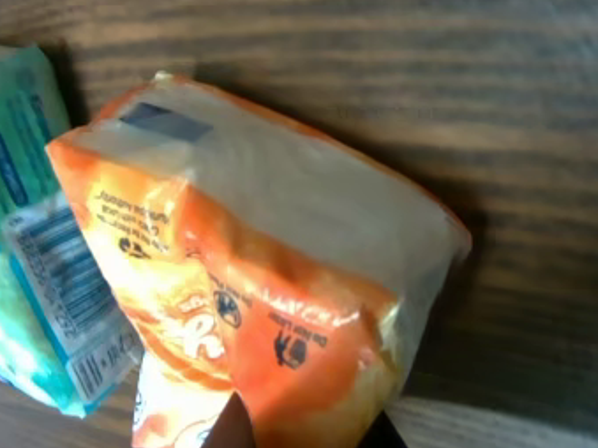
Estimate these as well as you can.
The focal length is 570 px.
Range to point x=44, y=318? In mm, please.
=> Approximately 114 millimeters
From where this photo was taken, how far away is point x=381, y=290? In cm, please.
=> Approximately 6.4 centimeters
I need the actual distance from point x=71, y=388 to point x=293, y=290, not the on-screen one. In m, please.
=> Approximately 0.077 meters
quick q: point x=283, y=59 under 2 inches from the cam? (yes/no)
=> No
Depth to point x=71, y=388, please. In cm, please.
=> Approximately 12.0 centimeters
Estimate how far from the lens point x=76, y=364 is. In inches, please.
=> Approximately 4.7 inches
